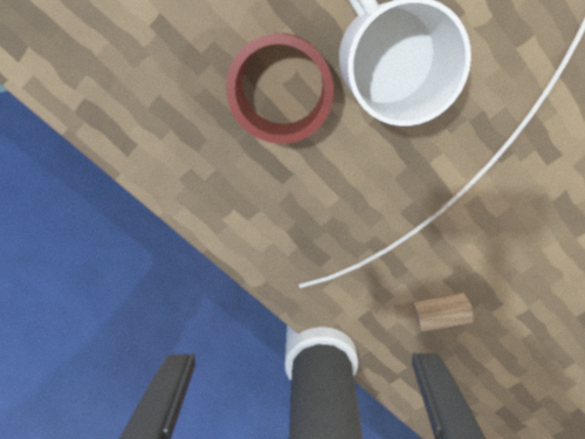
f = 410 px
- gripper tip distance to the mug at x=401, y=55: 32.9 centimeters
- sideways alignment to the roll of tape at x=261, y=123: left: 4.2 centimeters
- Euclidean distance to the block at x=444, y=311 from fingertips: 39.4 centimeters
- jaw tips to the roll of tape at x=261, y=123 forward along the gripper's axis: 28.9 centimeters
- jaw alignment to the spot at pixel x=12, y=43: left: 26.6 centimeters and up: 7.4 centimeters
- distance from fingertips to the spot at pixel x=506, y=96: 37.3 centimeters
